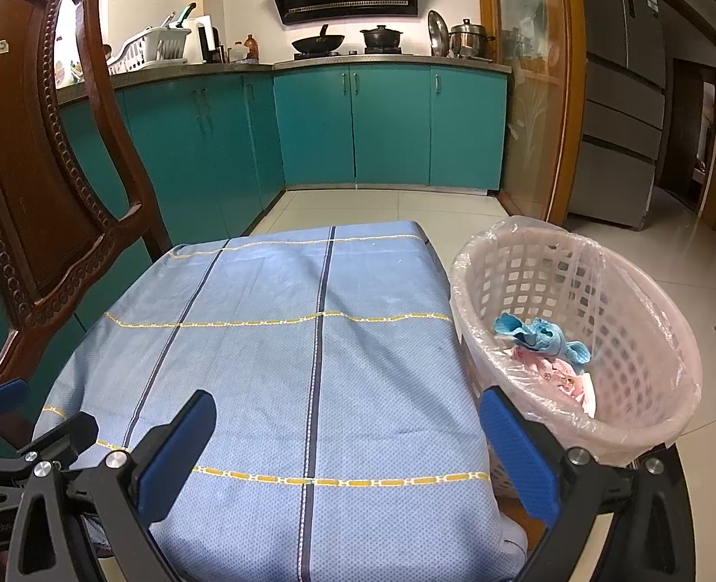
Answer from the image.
Between point 355,149 and point 391,88, the lens is nearest to point 391,88.
From the viewpoint of this photo, point 469,278 is 0.3 metres away.
In the real scene, point 469,278 and point 228,182 are separated by 1.2 metres, point to point.
